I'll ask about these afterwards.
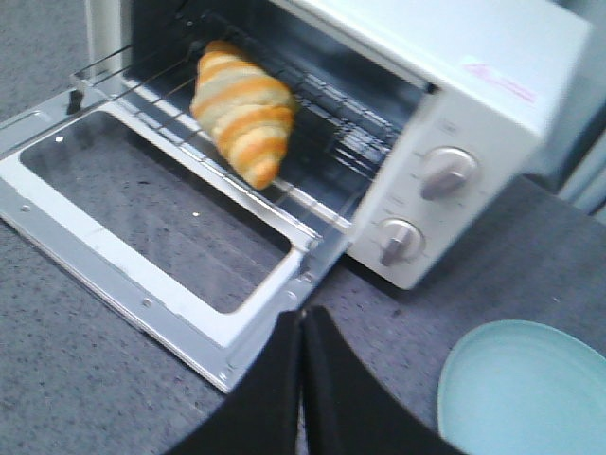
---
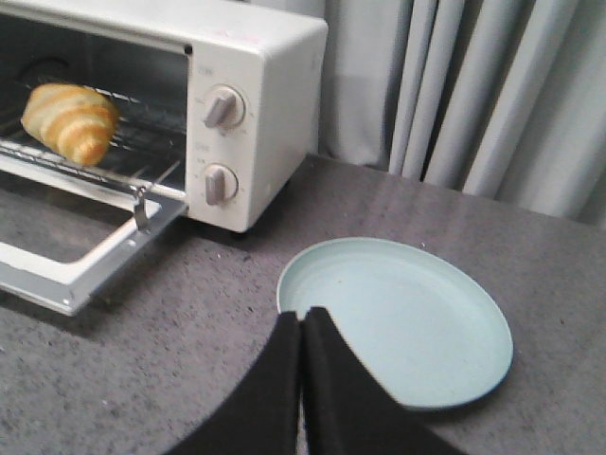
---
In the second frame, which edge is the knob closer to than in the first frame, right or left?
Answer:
left
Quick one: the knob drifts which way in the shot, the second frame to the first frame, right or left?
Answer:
right
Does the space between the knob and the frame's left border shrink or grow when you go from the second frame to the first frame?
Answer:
grow
